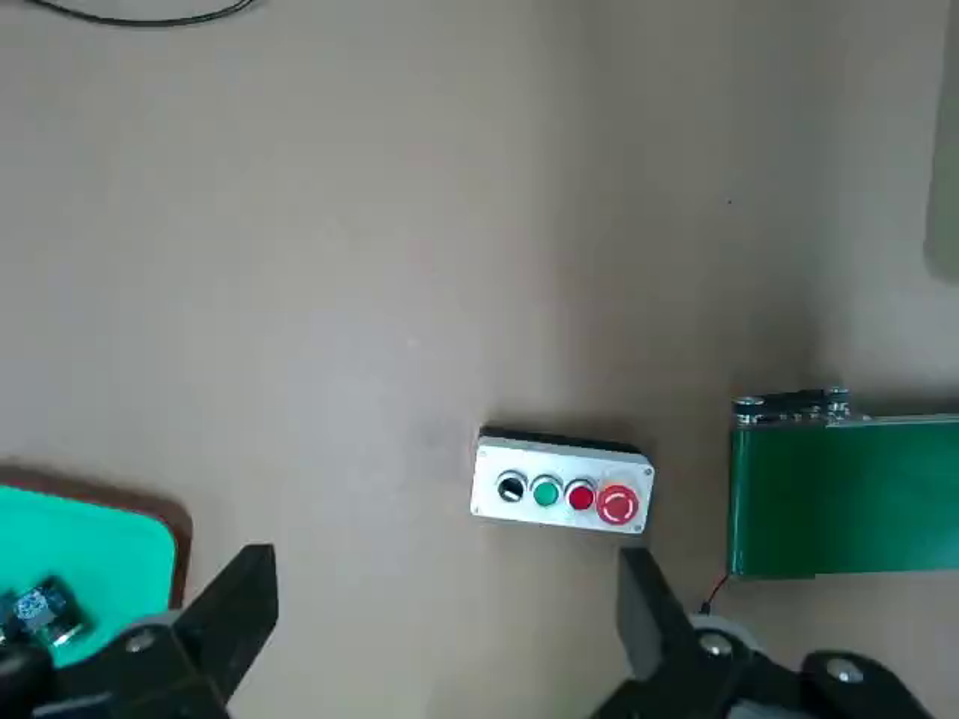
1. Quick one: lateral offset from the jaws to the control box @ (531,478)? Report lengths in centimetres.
Right: 4.8 cm
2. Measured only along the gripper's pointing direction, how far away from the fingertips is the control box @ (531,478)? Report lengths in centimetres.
39.0 cm
